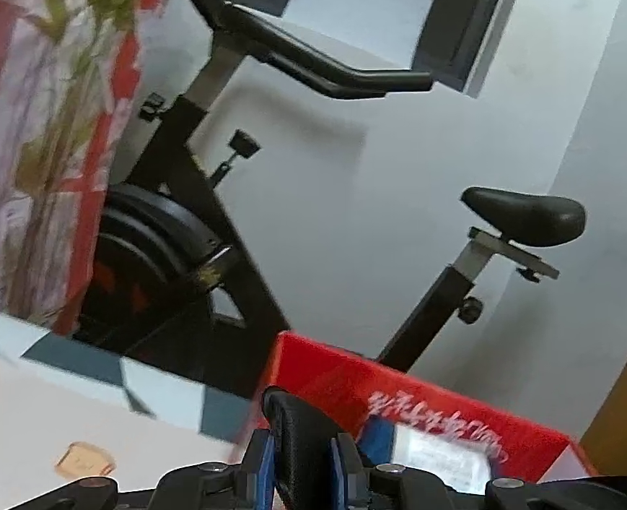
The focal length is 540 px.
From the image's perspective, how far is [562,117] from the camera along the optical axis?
1204 millimetres

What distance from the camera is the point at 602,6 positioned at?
44.31 inches

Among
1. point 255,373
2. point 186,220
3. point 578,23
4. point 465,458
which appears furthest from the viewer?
point 578,23

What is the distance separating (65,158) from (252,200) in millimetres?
623

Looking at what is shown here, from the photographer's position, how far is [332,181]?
122.2 cm

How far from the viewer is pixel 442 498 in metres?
0.087

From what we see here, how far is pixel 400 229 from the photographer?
4.121 feet

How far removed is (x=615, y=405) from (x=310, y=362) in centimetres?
61.0

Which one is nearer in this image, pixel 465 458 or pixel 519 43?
pixel 465 458

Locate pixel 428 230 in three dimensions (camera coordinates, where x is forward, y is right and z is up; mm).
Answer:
(1261, 270, 60)

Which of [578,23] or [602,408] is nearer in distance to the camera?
[602,408]

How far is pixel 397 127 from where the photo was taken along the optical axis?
3.942 ft

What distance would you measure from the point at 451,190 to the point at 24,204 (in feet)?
3.128

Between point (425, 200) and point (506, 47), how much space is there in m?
0.426

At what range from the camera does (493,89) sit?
1.185m

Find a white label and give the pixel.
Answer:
[436,457]

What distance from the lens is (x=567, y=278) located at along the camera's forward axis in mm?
1058

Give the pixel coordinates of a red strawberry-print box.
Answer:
(454, 414)

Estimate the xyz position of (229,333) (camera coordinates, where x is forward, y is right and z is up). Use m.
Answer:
(1.011, -0.159, -0.147)
